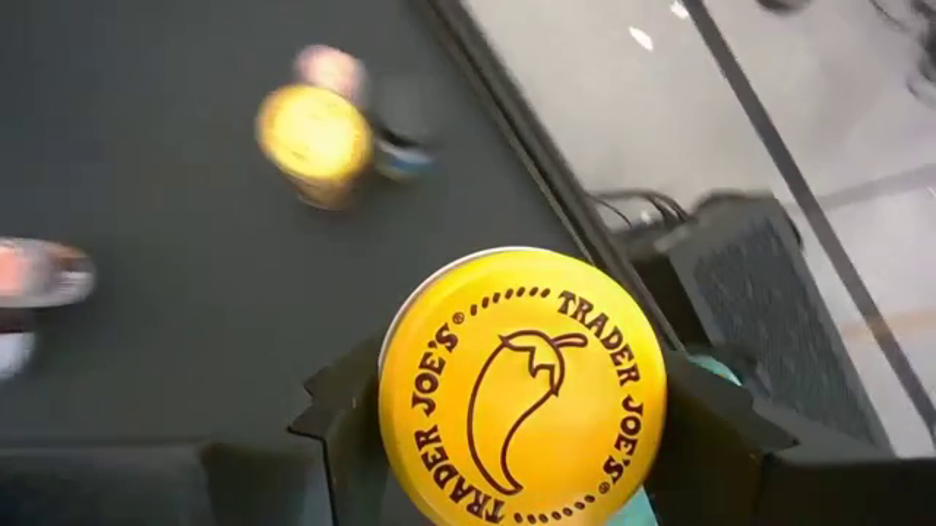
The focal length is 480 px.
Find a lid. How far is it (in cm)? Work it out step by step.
Position in the image: (524, 374)
Edge pixels: (380, 387), (664, 387)
Span in the image = 664 − 380 = 284 px
Physical span ≈ 4.5 cm
Depth = focal length × physical span / span in the image = 480 × 4.5 / 284 = 7.6 cm
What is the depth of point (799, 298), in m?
0.798
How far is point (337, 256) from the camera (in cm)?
35.7
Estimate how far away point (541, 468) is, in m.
0.072
